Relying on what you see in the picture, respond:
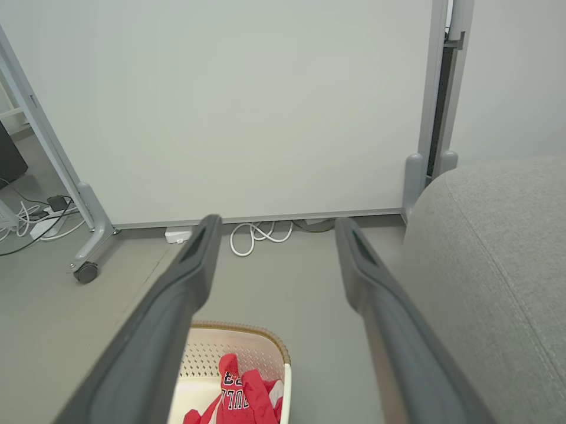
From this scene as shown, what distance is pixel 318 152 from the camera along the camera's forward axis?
732 millimetres

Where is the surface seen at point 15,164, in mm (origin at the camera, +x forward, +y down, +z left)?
(1748, -307, 1711)

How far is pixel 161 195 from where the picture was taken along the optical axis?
33.48 inches

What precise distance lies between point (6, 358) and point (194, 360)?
0.52 meters

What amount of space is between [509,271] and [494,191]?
131 millimetres

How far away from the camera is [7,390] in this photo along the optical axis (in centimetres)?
58.1

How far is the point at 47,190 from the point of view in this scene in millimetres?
1488

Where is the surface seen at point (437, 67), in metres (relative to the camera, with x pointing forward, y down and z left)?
(0.598, -0.307, -0.326)

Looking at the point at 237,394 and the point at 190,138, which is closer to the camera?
the point at 237,394

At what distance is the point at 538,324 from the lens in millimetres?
219

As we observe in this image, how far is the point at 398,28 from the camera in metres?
0.56

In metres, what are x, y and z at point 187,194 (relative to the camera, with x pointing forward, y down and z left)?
(0.842, -0.051, 0.284)

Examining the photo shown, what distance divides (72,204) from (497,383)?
1512 mm

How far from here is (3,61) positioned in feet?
2.17

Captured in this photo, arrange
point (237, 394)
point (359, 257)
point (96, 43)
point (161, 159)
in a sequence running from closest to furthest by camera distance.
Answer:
point (359, 257) → point (237, 394) → point (96, 43) → point (161, 159)

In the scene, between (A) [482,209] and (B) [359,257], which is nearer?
(B) [359,257]

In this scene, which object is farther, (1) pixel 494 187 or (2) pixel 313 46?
(2) pixel 313 46

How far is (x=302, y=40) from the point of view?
1.940ft

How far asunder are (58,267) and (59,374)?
0.43m

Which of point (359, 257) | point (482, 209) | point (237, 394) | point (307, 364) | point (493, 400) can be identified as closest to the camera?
point (359, 257)

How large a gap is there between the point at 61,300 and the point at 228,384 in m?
0.66

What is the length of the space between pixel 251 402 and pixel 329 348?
8.70 inches

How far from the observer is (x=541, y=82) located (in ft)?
1.93
